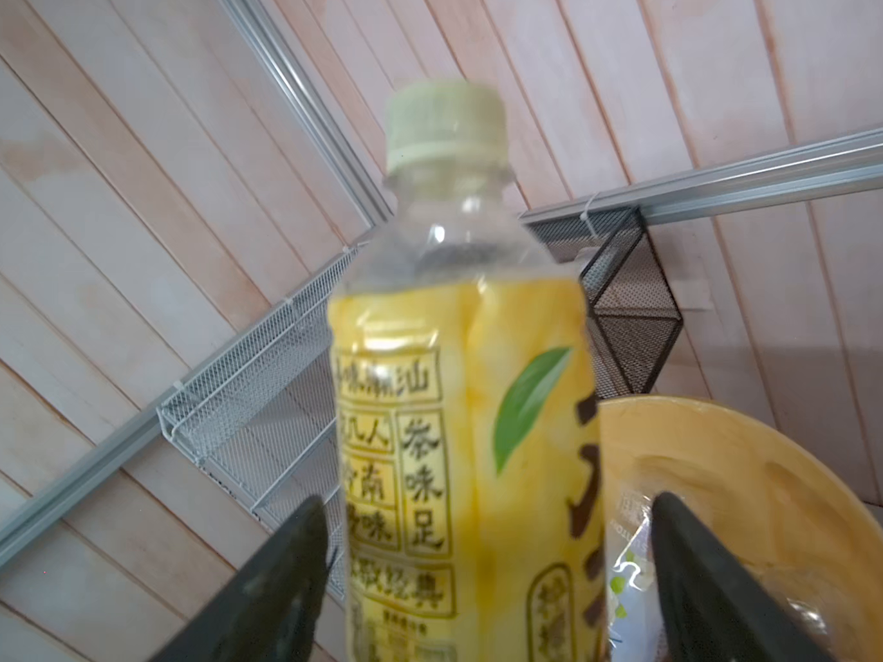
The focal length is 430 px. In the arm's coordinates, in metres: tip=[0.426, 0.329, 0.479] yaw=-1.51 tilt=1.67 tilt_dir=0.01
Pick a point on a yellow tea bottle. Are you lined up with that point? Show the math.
Yellow tea bottle: at (468, 540)
Spot straight below the gripper: (481, 517)
Gap right in the picture ≈ 0.008 m, after correcting for the viewing angle (in raw pixels, the point is left of the landing spot)
Gap up in the picture ≈ -0.021 m
Picture right, in the arm's axes = (cos(yaw), sin(yaw)) = (cos(-1.51), sin(-1.51)) = (0.061, -0.998)
Picture up, in the arm's axes = (-sin(yaw), cos(yaw)) = (0.998, 0.061)
Move = gap right × picture right + gap up × picture up = 0.008 × (0.061, -0.998) + (-0.021) × (0.998, 0.061) = (-0.020, -0.009) m
Goal = tip + move = (0.426, 0.329) + (-0.020, -0.009) = (0.406, 0.320) m
Distance to move = √((-0.020)² + (-0.009)²) = 0.022 m
Lined up (within 0.02 m)? 0.022 ≥ 0.02, so no
